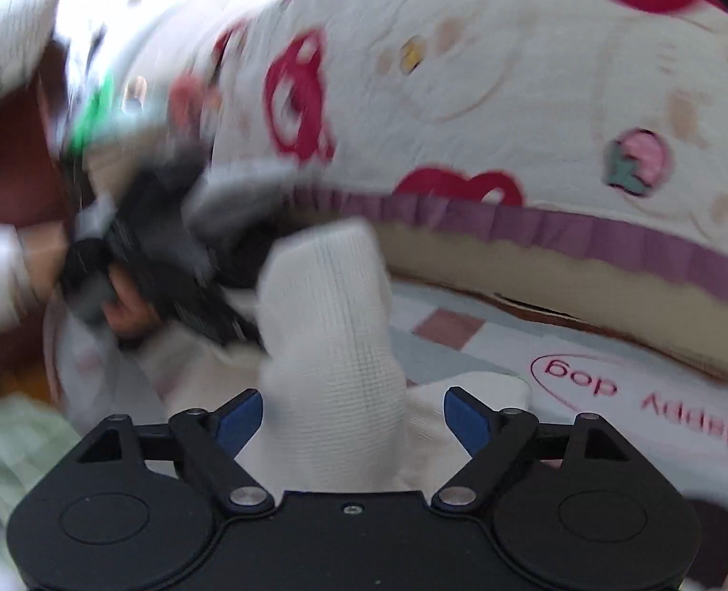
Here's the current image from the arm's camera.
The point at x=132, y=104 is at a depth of 77.3 cm.
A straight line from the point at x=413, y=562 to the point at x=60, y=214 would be 79.5 cm long.
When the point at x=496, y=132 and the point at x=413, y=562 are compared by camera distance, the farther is the point at x=496, y=132.
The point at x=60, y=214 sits 49.4 cm from the camera.
